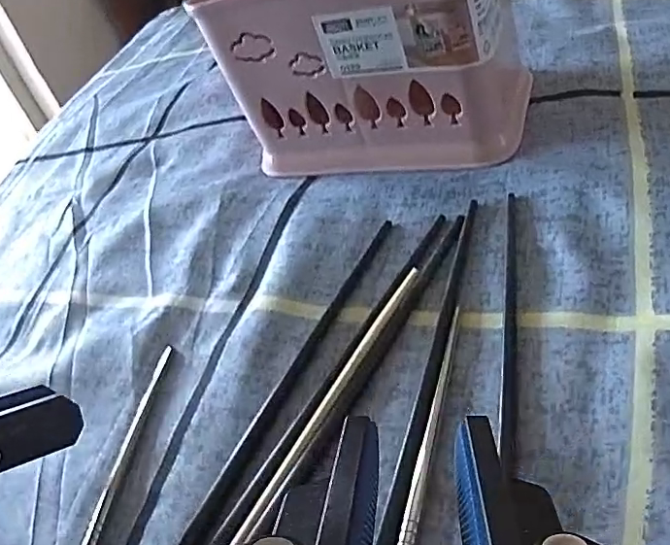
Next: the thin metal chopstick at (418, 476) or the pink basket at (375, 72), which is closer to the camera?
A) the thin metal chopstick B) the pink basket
A) the thin metal chopstick
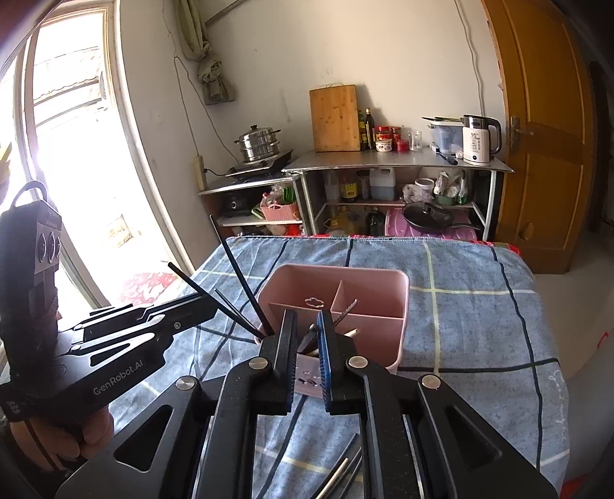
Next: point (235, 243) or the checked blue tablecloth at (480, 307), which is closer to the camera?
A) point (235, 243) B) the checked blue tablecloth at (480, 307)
B) the checked blue tablecloth at (480, 307)
